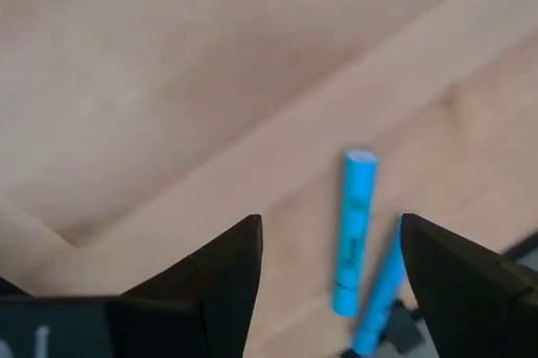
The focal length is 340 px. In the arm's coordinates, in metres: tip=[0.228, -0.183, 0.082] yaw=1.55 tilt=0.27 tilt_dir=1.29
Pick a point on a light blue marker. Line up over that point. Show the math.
Light blue marker: pixel (359, 158)
Going straight down, the gripper lands at: (278, 142)
Error right in the picture ≈ 0.045 m
Error up in the picture ≈ -0.009 m
Picture right, in the arm's axes = (cos(yaw), sin(yaw)) = (cos(1.55), sin(1.55)) = (0.021, 1.000)
Picture up, in the arm's axes = (-sin(yaw), cos(yaw)) = (-1.000, 0.021)
Move = error right * picture right + error up * picture up = 0.045 * (0.021, 1.000) + (-0.009) * (-1.000, 0.021) = (0.010, 0.045) m
New position = tip + move = (0.228, -0.183) + (0.010, 0.045) = (0.238, -0.138) m
Distance to move = sqrt(0.010^2 + 0.045^2) = 0.046 m
Lined up to begin with (within 0.02 m)? 0.046 >= 0.02, so no
